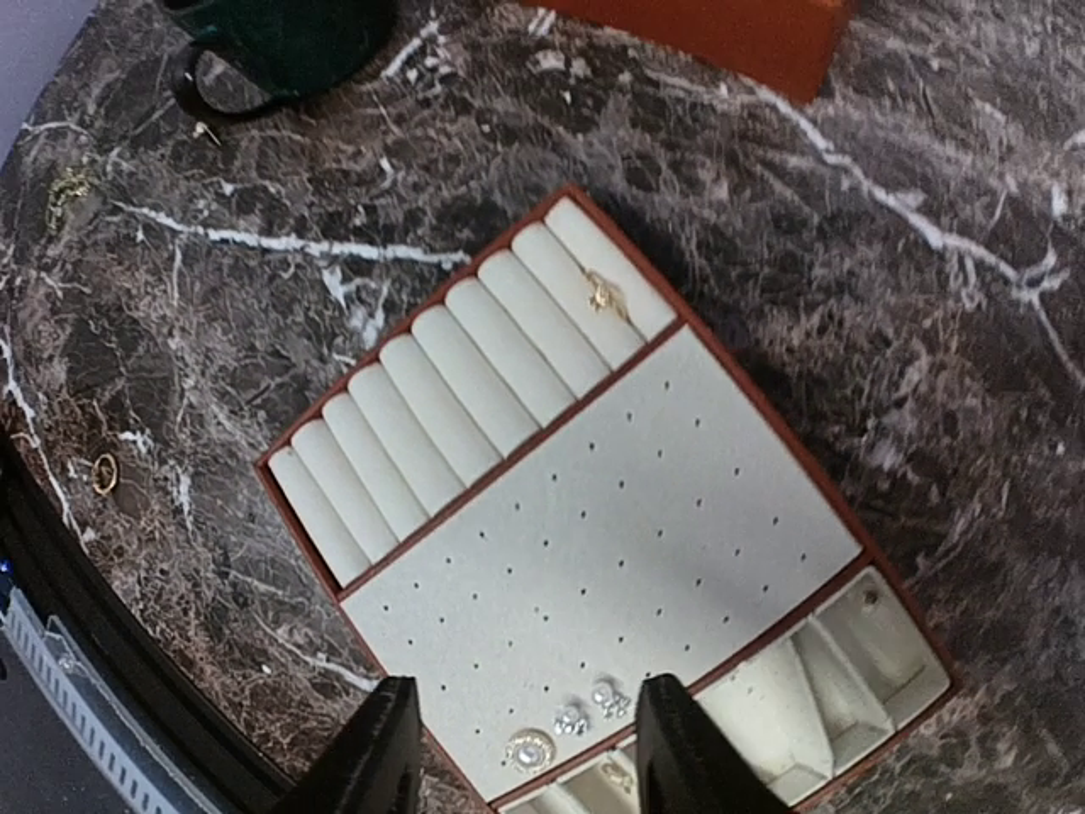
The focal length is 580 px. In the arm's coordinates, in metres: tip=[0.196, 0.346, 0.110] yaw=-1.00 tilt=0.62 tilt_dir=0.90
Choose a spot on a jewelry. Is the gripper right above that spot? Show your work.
Jewelry: pixel (529, 750)
Going straight down, the gripper lands at: (587, 613)
Offset right in the picture ≈ -0.018 m
Offset up in the picture ≈ -0.049 m
Picture right, in the arm's axes = (cos(yaw), sin(yaw)) = (cos(-1.00), sin(-1.00)) = (0.540, -0.841)
Picture up, in the arm's axes = (-sin(yaw), cos(yaw)) = (0.841, 0.540)
Move = offset right · picture right + offset up · picture up = -0.018 · (0.540, -0.841) + (-0.049) · (0.841, 0.540) = (-0.051, -0.011) m
Target = tip + move = (0.196, 0.346) + (-0.051, -0.011) = (0.145, 0.335) m
Distance to move = √((-0.051)² + (-0.011)²) = 0.052 m
Lined up (within 0.02 m)? 0.052 ≥ 0.02, so no
